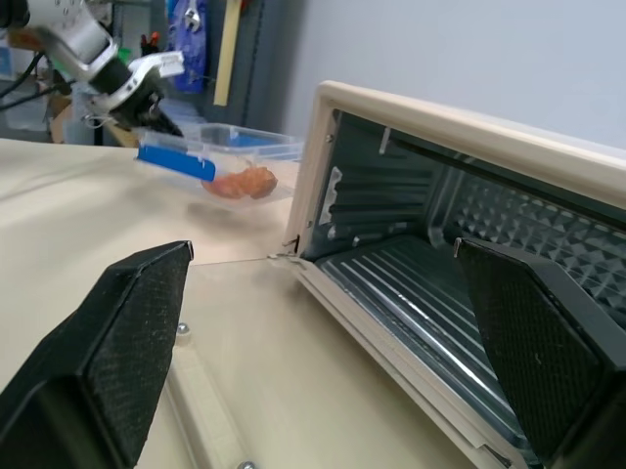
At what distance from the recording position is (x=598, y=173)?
0.560ft

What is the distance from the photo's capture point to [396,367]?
0.855 ft

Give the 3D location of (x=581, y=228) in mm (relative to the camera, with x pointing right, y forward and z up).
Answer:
(248, 346, 4)

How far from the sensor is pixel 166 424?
0.721ft

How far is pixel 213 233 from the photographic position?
1.497ft

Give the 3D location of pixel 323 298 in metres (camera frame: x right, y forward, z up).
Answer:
(0.013, 0.320, -0.055)

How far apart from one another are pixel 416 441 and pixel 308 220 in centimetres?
19.4

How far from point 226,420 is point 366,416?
3.51 inches

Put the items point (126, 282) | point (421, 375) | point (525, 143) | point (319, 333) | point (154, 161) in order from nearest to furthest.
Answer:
point (126, 282)
point (525, 143)
point (421, 375)
point (319, 333)
point (154, 161)

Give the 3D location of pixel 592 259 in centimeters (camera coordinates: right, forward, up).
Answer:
(25.4, 34.0, -2.4)

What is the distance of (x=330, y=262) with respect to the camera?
36.3 centimetres

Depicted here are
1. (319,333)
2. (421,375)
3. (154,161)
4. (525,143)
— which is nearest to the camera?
(525,143)

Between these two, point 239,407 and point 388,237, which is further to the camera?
point 388,237

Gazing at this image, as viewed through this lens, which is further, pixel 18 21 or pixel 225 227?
pixel 225 227

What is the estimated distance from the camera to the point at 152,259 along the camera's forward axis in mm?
79

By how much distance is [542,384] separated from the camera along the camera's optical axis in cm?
6.6

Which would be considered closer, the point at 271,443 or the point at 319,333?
the point at 271,443

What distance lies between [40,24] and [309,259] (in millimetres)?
347

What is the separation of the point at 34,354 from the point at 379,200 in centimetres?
36.4

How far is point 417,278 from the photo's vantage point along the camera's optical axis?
37.6 cm

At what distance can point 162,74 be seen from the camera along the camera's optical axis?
0.483m

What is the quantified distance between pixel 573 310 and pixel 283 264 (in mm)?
295
